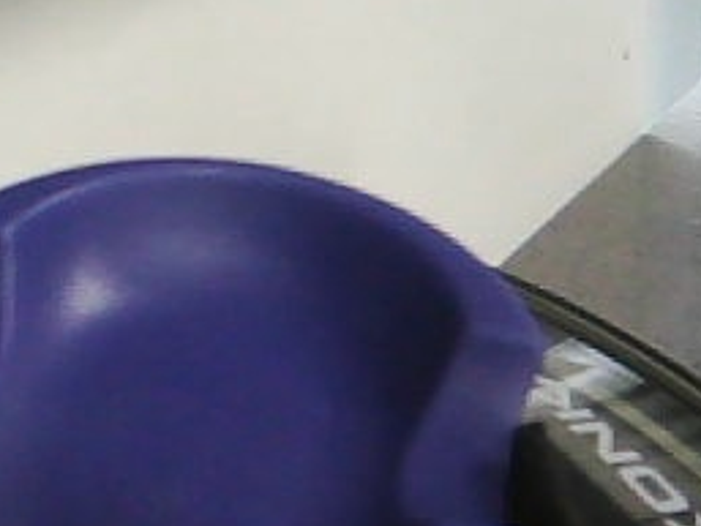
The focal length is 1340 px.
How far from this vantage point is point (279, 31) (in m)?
0.510

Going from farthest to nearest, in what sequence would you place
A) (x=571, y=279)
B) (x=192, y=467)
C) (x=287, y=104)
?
1. (x=571, y=279)
2. (x=287, y=104)
3. (x=192, y=467)

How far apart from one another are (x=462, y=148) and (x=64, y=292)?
1.824 ft

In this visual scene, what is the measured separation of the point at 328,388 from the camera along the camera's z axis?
120 mm

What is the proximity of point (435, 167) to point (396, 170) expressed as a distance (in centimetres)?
3.7

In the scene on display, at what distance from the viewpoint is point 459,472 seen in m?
0.106

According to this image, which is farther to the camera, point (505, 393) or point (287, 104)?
point (287, 104)

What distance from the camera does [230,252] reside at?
0.422 feet

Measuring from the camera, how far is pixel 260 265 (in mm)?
128

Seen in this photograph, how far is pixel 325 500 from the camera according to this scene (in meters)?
0.110

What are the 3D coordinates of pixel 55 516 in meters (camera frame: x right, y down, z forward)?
(-0.023, 0.020, 0.105)

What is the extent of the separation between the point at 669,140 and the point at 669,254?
152mm

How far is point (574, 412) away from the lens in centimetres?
17.5

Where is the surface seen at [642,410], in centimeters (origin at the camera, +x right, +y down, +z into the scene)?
(3.5, 1.8, 17.2)

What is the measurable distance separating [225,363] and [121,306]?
0.011 metres

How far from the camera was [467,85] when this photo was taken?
0.658 metres

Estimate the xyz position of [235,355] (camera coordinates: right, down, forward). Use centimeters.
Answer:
(-1.0, 0.8, 12.1)

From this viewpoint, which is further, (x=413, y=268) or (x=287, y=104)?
(x=287, y=104)

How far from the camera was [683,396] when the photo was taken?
0.174m

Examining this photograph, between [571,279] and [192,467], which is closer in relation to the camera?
[192,467]

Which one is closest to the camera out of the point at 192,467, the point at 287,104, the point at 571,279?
the point at 192,467

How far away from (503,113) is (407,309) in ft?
1.926

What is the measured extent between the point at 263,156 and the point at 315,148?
3.5 centimetres
